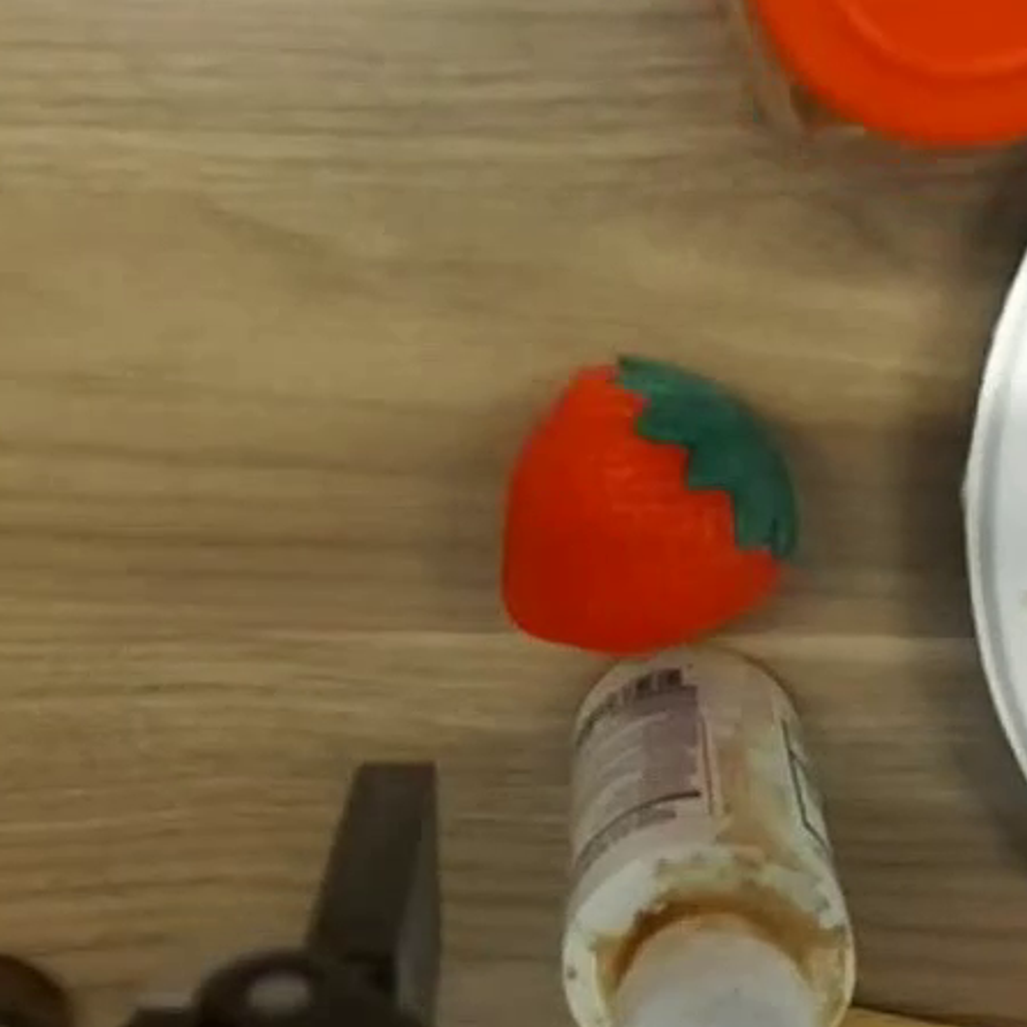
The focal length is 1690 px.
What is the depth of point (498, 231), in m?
0.278
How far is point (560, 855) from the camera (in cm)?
31.8
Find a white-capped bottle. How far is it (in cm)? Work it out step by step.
Location: (708, 959)
Edge pixels: (566, 929), (833, 867)
Size in the image = √((833 − 566)² + (929 − 867)²) = 274 px
True size ≈ 3.9 cm
Depth = focal length × true size / size in the image = 1690 × 3.9 / 274 = 24.1 cm
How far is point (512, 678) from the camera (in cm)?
30.6
